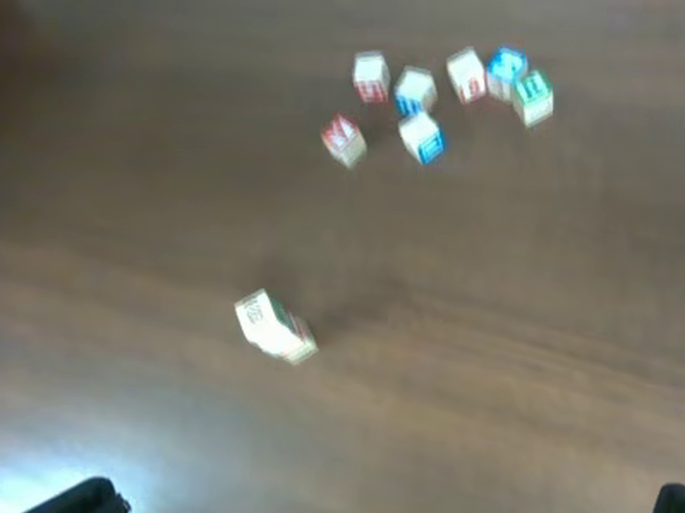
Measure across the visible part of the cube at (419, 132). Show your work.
Actual size: about 4.6 cm
Endpoints: (412, 117), (433, 159)
Size in the image = sqrt((433 - 412)^2 + (159 - 117)^2) = 47 px
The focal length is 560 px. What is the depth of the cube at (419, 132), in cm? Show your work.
Depth = focal length * actual size / size in the image = 560 * 4.6 / 47 = 54.8 cm
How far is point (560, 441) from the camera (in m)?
0.462
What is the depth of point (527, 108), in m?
0.539
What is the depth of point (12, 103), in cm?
77.4
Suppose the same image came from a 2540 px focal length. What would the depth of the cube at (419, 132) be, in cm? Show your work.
Depth = focal length * actual size / size in the image = 2540 * 4.6 / 47 = 248.6 cm
